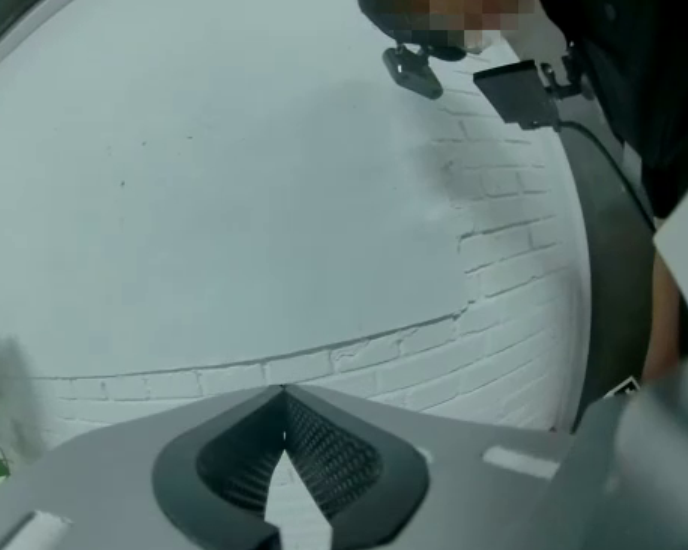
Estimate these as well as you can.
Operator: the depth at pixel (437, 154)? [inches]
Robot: ~15.8 inches
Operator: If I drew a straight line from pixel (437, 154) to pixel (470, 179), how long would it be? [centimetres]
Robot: ~8.4 centimetres
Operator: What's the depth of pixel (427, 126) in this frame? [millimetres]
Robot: ~395 millimetres
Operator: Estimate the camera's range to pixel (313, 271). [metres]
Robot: ~0.355 metres
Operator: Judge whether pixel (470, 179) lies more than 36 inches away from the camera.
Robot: nope
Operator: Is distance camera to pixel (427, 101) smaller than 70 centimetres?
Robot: yep
